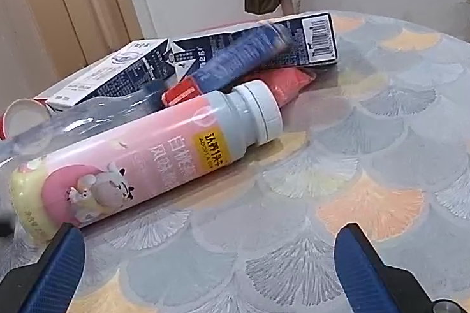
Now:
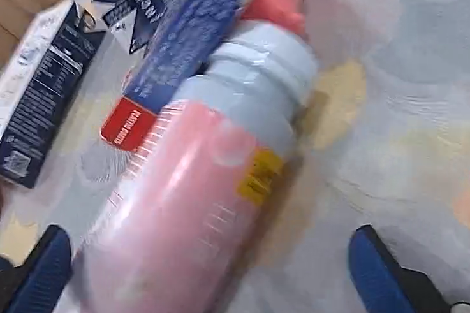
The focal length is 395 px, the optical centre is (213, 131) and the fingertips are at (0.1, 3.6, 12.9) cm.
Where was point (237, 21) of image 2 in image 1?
[250, 79]
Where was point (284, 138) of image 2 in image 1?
[239, 148]
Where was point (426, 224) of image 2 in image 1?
[296, 210]
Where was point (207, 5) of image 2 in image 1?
[233, 61]
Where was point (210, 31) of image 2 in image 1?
[228, 79]
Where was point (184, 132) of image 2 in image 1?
[193, 110]
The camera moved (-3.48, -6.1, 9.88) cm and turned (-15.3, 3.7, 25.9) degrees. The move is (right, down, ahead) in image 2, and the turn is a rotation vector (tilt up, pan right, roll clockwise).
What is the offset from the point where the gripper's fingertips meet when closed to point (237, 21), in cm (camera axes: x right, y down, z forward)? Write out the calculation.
In image 1: (250, 79)
Lens distortion: small
Corrected for the turn = (250, 79) rotated by (15.3, -3.7, -25.9) degrees = (174, -37)
Disparity in x = 174 − 237 = -63 px
Pixels from centre = 174 − 213 = -39 px
Depth = (focal length × move right − pixels from centre × move ahead) ÷ disparity = (395 × (-3.48) − (-39) × 9.88) ÷ (-63) = (-1374.6 − (-385.32)) ÷ (-63) = -989.28 ÷ (-63) = 15.7 cm
Right of the camera ≈ 1.0 cm
Down from the camera ≈ -4.5 cm
Offset = (right, down, depth) − fingertips = (1.0, -4.5, 15.7) − (0.1, 3.6, 12.9) = (0.9, -8.1, 2.8) cm
Would the fingertips close on that exact spot? no
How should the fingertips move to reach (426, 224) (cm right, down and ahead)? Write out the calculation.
In image 1: (296, 210)
Lens distortion: significant, but it mostly cancels in the depth
Corrected for the turn = (296, 210) rotated by (15.3, -3.7, -25.9) degrees = (272, 69)
Disparity in y = 69 − 224 = -155 px
Pixels from centre = 69 − 131 = -62 px
Depth = (focal length × move down − pixels from centre × move ahead) ÷ disparity = (395 × (-6.1) − (-62) × 9.88) ÷ (-155) = (-2409.5 − (-612.56)) ÷ (-155) = -1796.94 ÷ (-155) = 11.6 cm
Right of the camera ≈ 7.1 cm
Down from the camera ≈ 3.1 cm
Offset = (right, down, depth) − fingertips = (7.1, 3.1, 11.6) − (0.1, 3.6, 12.9) = (7.0, -0.5, -1.3) cm
Would the fingertips close on that exact spot? no
